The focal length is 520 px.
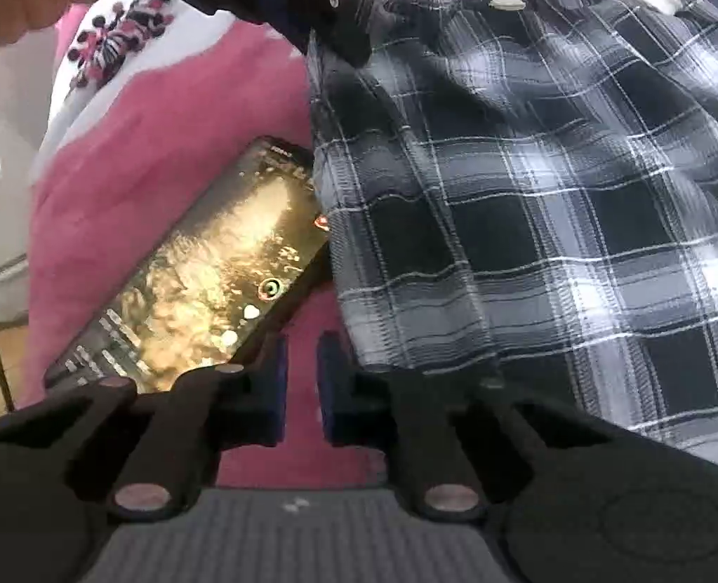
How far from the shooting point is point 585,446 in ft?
0.257

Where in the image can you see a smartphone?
(203, 285)

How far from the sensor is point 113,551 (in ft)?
0.160

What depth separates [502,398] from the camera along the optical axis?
0.301ft

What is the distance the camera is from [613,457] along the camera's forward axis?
0.069 meters

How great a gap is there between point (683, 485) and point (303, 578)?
5.4cm

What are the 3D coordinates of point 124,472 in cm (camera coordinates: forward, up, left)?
(6.3, -2.5, 3.1)

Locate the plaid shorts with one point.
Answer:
(603, 221)

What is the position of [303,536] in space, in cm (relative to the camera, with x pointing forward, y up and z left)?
(5.6, -2.8, 0.6)

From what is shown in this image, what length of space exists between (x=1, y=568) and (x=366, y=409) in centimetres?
7.0

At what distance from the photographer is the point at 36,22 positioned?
149 millimetres

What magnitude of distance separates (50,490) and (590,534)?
0.222 ft

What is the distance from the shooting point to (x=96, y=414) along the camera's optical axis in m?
0.077

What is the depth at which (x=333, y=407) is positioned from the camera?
9.9 cm

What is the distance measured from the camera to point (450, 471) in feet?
0.227
